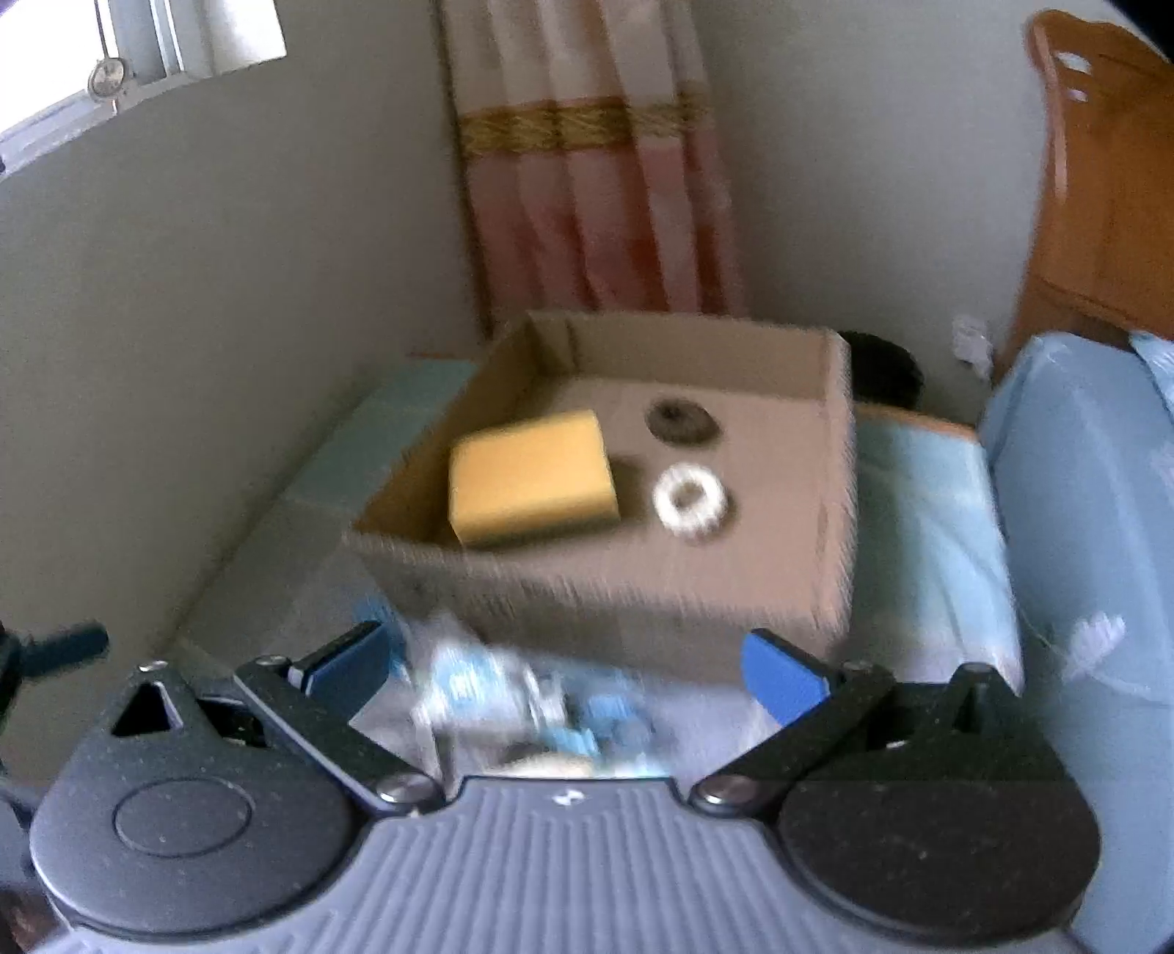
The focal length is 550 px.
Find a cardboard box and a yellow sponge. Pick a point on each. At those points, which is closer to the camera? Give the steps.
Cardboard box: pixel (625, 594), depth ≈ 22.6 cm
Yellow sponge: pixel (540, 475), depth ≈ 32.9 cm
Depths: 22.6 < 32.9
Closer to the camera: cardboard box
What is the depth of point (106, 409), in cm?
27.7
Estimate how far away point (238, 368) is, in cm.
39.0
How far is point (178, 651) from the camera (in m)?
0.336
